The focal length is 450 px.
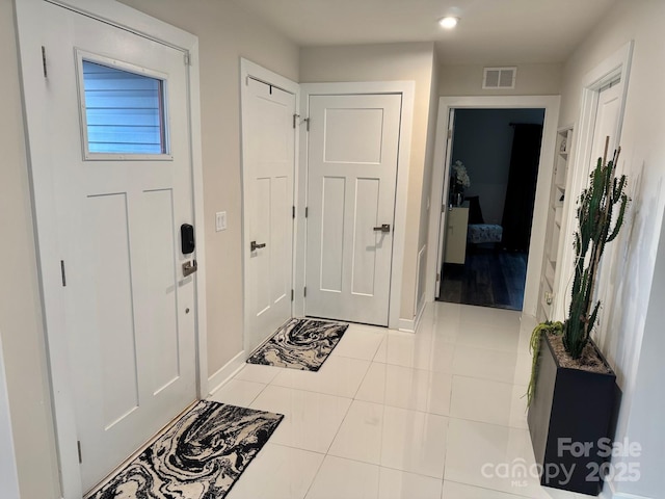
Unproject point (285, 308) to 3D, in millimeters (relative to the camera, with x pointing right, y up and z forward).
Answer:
(-428, -532, 4043)

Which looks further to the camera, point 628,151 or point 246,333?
point 246,333

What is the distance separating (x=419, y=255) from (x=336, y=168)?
3.50 ft

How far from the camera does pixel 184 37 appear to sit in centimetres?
228

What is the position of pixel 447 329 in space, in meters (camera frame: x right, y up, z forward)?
(1.05, -0.73, 4.10)

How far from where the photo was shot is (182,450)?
7.45ft

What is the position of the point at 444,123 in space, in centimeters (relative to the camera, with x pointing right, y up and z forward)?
(111, 125, 442)

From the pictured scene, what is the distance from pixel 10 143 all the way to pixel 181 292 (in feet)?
3.82

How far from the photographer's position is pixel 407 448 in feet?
7.70

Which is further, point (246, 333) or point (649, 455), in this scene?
point (246, 333)

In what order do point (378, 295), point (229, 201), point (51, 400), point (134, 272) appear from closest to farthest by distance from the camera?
point (51, 400)
point (134, 272)
point (229, 201)
point (378, 295)

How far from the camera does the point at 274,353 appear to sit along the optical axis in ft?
11.3

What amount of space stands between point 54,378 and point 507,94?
164 inches

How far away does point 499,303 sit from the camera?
4.91 m

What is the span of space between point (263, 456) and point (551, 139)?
373cm

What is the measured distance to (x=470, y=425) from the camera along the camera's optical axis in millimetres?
2572

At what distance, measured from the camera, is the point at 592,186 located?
2.07 meters

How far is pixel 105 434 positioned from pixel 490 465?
73.1 inches

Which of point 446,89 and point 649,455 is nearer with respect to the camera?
point 649,455

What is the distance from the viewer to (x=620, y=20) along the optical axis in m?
2.43

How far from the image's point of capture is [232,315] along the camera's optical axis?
307cm

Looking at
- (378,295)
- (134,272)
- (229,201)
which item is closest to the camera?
(134,272)

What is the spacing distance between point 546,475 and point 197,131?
247 centimetres
